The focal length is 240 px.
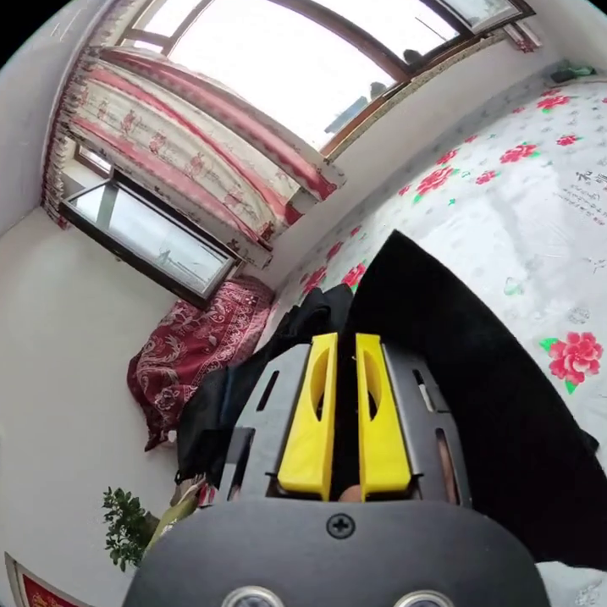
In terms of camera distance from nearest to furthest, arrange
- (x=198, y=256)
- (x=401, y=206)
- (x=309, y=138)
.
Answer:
(x=401, y=206) → (x=309, y=138) → (x=198, y=256)

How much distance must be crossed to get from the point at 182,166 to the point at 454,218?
1512 mm

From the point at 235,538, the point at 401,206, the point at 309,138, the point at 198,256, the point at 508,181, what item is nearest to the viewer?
the point at 235,538

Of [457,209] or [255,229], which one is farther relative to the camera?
[255,229]

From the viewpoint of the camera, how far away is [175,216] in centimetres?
163.9

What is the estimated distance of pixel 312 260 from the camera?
4.881 feet

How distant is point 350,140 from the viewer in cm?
106.9

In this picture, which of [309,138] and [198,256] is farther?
[198,256]

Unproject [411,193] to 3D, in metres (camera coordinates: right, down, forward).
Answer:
(0.444, -0.487, 0.908)

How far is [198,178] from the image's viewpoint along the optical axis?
52.07 inches

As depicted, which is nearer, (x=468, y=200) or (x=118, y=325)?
(x=468, y=200)

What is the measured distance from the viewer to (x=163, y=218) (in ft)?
5.504

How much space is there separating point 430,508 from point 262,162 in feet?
4.869

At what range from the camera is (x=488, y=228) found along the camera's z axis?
43.0cm

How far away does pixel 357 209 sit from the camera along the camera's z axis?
1281mm

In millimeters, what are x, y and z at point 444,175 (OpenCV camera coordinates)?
(524, -521, 764)

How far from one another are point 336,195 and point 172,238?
1.197 metres

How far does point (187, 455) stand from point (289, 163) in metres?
1.342

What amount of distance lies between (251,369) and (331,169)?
111.0cm

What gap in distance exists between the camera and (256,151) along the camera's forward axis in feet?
3.944

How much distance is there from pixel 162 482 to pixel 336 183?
198.5cm

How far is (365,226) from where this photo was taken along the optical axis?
3.614 ft

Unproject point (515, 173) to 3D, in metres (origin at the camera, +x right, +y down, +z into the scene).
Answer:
(0.558, -0.394, 0.441)
